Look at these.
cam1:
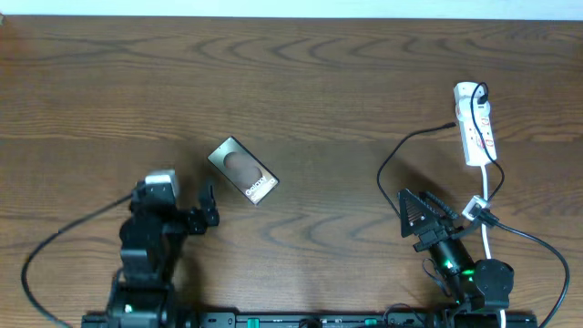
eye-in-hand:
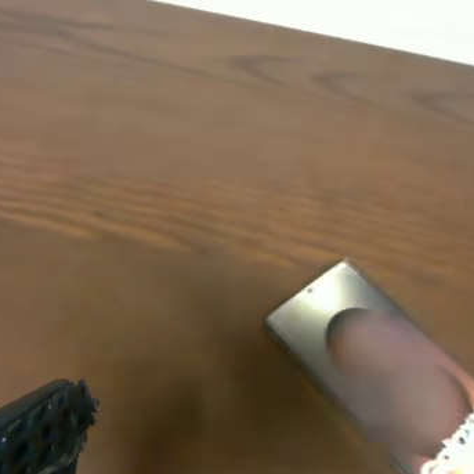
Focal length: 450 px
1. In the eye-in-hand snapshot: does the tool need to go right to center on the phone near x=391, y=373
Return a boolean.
True
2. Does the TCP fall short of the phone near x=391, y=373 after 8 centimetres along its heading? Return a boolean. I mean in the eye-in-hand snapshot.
True
